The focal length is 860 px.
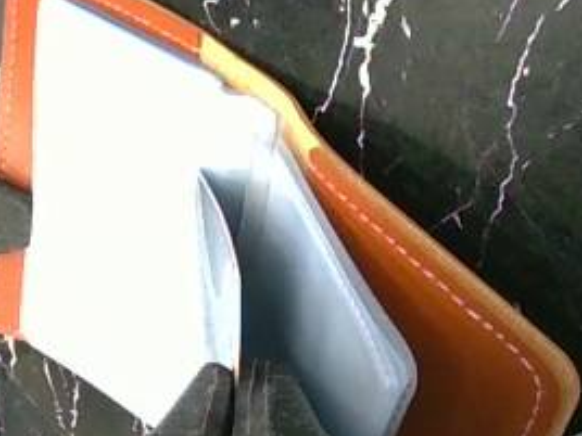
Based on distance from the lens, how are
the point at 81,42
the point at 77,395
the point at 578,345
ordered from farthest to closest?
the point at 77,395, the point at 81,42, the point at 578,345

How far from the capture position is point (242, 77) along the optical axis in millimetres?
161

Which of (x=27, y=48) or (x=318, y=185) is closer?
(x=318, y=185)

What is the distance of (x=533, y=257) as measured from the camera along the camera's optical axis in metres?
0.127

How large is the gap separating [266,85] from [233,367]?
51mm

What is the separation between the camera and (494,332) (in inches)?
4.83

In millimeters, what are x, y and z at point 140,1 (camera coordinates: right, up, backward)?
(-30, 43, -175)

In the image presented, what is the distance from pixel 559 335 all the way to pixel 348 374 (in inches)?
1.28

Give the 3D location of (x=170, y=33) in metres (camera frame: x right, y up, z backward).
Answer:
(-0.024, 0.036, -0.172)

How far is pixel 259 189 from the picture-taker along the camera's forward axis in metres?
0.156

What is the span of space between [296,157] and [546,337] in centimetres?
5.3

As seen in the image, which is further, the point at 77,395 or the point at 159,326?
the point at 77,395

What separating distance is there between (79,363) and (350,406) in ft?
0.350

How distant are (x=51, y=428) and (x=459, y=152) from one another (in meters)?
0.232

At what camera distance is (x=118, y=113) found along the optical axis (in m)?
0.182

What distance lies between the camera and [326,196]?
14.2 cm

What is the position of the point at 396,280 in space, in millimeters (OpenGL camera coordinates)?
(16, -10, -134)

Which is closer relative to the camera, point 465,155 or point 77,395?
point 465,155

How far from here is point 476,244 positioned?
0.135 meters

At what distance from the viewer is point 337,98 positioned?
0.148 metres

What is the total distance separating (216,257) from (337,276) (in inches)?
1.31

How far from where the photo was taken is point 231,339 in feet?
0.494

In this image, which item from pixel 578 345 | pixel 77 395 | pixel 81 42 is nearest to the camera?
pixel 578 345
